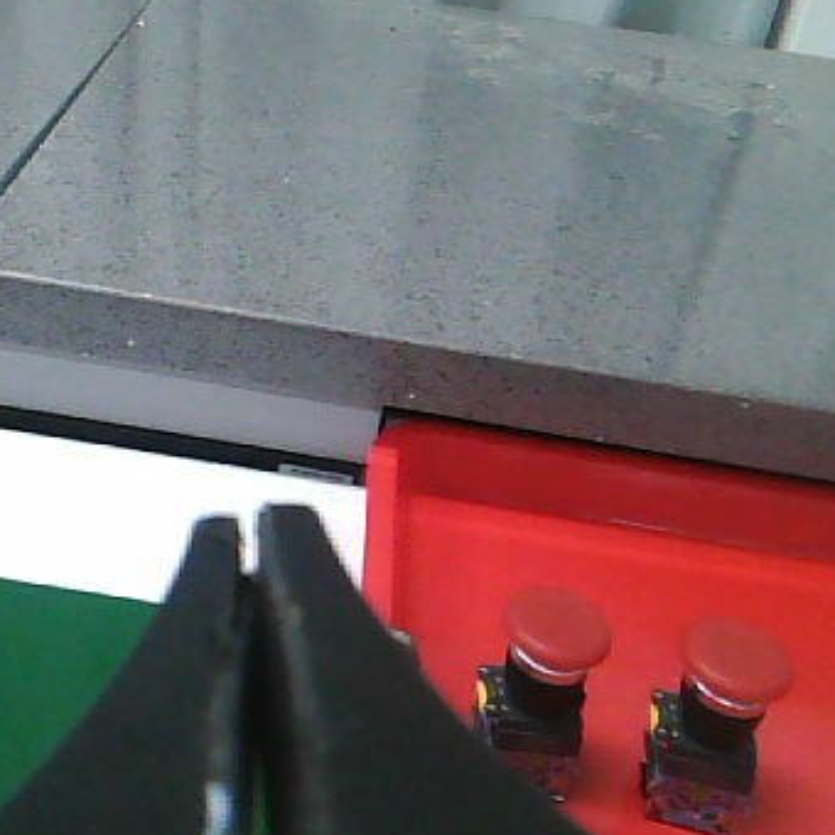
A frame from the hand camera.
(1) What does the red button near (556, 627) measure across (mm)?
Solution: Approximately 37 mm.
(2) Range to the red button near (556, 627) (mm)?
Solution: Approximately 443 mm.
